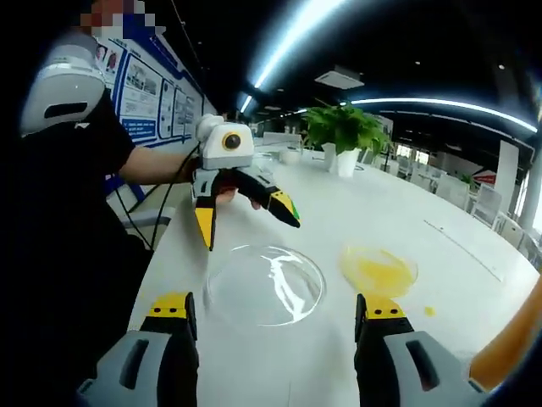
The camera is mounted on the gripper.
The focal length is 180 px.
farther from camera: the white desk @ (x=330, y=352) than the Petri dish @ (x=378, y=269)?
No
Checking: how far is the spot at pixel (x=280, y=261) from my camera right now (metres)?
0.194
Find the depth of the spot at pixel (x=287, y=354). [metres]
0.096
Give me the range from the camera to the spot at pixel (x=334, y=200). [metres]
0.416
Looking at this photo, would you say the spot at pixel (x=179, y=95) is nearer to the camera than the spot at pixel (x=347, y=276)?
No
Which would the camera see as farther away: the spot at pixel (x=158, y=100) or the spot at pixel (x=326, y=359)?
spot at pixel (x=158, y=100)
